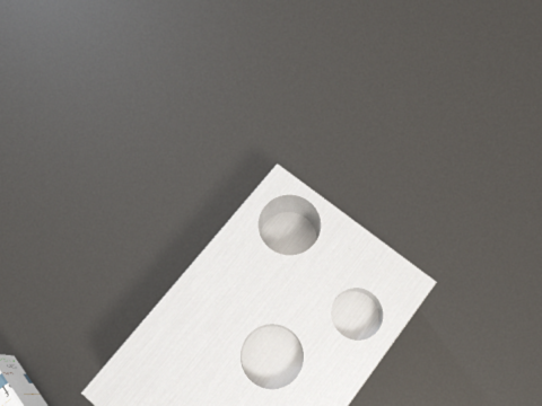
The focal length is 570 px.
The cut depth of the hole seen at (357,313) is 1.0 centimetres.
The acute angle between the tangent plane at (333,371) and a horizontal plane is 0 degrees.
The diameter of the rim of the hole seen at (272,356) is 2.6 centimetres.
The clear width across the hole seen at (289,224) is 2.7 centimetres.
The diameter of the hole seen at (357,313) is 2.2 centimetres.
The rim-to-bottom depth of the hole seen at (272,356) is 1.1 centimetres.
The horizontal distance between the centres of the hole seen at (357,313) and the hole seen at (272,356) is 3.9 centimetres.
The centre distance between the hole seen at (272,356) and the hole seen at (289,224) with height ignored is 5.6 centimetres.
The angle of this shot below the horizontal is 73 degrees.
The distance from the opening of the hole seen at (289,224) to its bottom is 2.7 centimetres.
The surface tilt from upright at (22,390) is 0 degrees.
